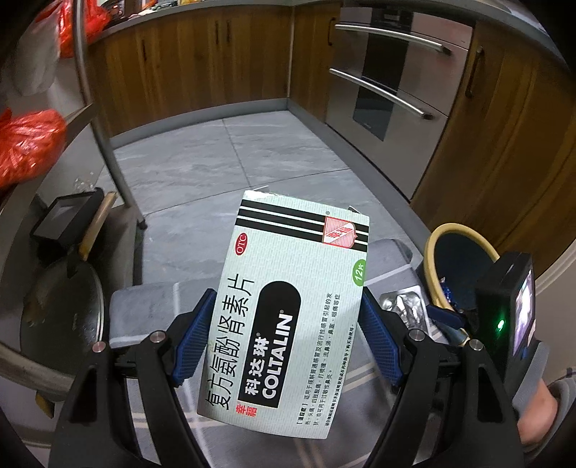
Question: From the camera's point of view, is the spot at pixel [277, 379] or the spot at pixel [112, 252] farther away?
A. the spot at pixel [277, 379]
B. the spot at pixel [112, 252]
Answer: B.

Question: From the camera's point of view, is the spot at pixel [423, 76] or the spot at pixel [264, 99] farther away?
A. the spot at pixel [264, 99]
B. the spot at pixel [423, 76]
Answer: A.

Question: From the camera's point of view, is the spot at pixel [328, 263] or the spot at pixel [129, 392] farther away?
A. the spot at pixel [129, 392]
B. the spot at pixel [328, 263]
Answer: A.

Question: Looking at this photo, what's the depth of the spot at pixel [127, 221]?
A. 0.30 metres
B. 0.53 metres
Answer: B.

